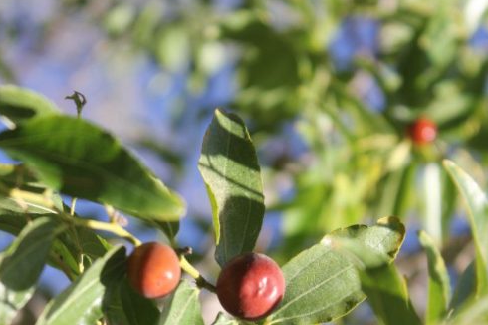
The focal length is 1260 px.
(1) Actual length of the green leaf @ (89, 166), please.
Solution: That's around 4.6 cm.
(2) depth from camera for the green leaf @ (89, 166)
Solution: 29.8 cm or so.
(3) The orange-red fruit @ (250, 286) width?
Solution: Somewhere near 1.7 cm.
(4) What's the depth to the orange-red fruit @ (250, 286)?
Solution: Approximately 32.3 cm.
